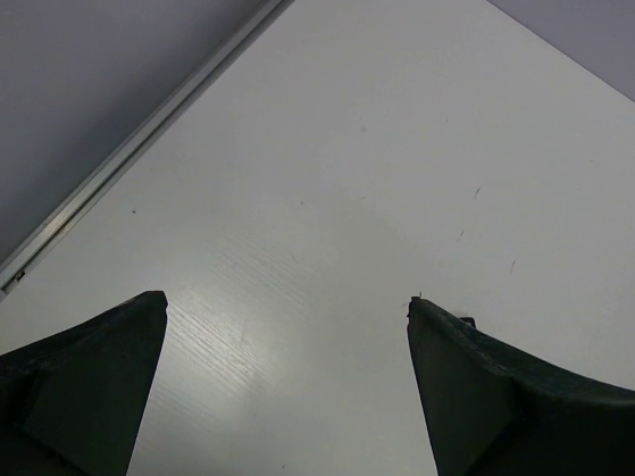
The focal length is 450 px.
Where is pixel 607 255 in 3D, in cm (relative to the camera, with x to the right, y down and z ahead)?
(32.2, 1.9, 50.2)

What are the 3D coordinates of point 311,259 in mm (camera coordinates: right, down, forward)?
(-6, 21, 423)

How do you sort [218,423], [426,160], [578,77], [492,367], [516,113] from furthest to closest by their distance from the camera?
[578,77] → [516,113] → [426,160] → [218,423] → [492,367]

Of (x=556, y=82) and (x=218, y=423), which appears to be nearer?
(x=218, y=423)

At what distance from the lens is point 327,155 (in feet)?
1.524

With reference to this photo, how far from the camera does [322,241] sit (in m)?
0.431

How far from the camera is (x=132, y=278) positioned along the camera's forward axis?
38.1cm

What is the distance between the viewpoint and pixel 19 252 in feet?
1.264

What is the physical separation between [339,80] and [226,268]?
0.813ft

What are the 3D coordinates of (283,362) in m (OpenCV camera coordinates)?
(-0.030, 0.109, 0.385)

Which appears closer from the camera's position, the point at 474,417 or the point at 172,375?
the point at 474,417

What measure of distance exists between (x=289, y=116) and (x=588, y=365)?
39.7cm

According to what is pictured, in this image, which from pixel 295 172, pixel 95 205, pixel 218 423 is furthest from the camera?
pixel 295 172

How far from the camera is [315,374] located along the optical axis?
388mm

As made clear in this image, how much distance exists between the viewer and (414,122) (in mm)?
503

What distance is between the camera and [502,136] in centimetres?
52.4

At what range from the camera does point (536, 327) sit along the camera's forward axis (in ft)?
1.483

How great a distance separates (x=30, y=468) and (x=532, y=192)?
52.9 cm

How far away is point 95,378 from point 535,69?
624 millimetres

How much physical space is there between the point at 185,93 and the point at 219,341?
0.261 m

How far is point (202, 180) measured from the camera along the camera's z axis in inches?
16.75

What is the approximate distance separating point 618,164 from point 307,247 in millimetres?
407

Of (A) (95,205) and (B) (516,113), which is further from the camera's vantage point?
(B) (516,113)
